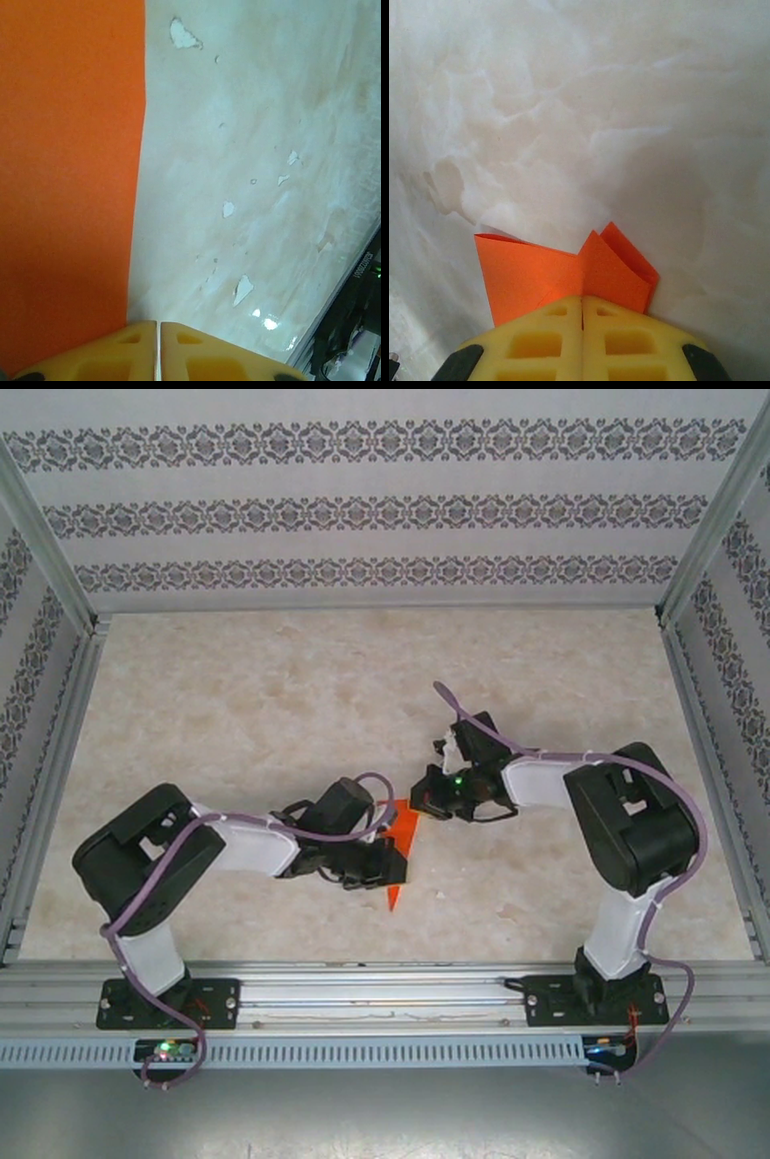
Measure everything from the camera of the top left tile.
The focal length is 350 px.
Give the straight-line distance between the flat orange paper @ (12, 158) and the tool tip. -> Roughly 2.5 inches
